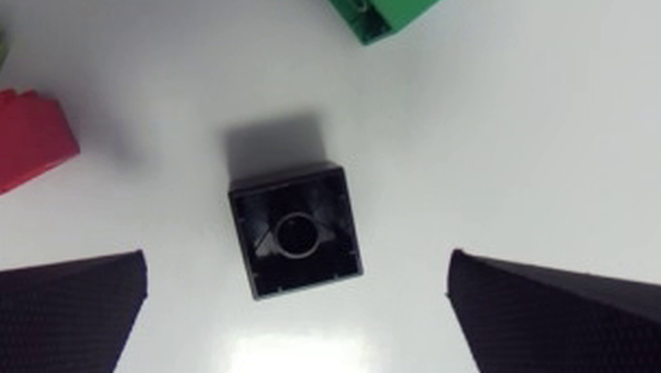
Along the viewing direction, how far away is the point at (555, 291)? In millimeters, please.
68 mm
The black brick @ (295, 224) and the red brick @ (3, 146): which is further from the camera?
The black brick
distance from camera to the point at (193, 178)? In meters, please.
0.148 m
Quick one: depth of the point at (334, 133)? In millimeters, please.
154 mm
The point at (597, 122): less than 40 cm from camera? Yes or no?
Yes
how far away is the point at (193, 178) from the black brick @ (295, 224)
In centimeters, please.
3.6 cm
